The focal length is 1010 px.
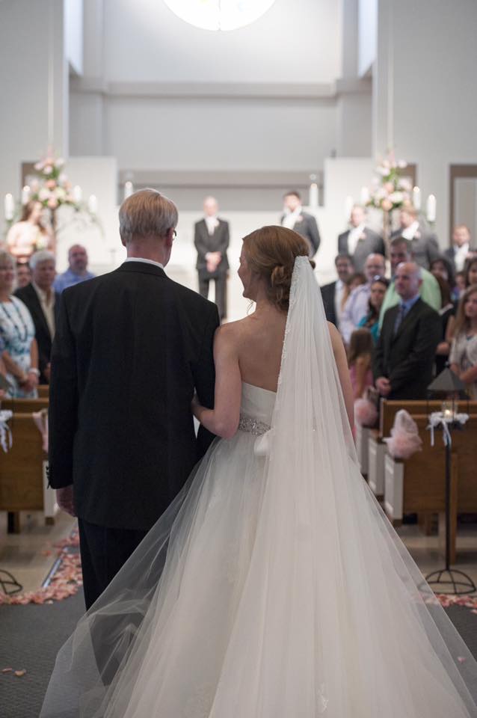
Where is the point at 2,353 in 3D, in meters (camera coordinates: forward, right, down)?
(6.39, -1.49, -0.04)

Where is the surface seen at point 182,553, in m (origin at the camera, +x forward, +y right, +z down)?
(3.01, -0.17, 0.58)

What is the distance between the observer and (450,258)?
42.0 feet

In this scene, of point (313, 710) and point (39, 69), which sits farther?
point (39, 69)

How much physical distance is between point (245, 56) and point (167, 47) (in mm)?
1521

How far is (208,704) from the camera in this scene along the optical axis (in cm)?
273

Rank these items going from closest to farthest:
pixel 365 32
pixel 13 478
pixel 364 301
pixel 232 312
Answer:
pixel 13 478 → pixel 364 301 → pixel 232 312 → pixel 365 32

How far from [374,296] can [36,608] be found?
4.67 meters

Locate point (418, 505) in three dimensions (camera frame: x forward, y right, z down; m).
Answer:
(5.76, 1.02, 0.83)

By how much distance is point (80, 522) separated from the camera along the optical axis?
311 cm

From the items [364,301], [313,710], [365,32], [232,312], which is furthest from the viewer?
[365,32]

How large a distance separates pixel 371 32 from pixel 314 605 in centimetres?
1642

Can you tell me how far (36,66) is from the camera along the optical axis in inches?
685

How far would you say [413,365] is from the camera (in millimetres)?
6754

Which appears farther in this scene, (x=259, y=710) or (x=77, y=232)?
(x=77, y=232)

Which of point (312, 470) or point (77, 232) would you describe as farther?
point (77, 232)

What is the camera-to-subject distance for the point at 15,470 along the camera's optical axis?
5812 mm

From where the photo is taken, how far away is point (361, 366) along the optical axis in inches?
305

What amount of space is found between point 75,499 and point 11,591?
2.09 metres

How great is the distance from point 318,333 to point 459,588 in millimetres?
2505

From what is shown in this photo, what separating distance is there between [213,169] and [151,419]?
55.1ft

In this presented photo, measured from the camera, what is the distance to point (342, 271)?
10125 mm

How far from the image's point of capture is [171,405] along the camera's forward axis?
2.99 meters
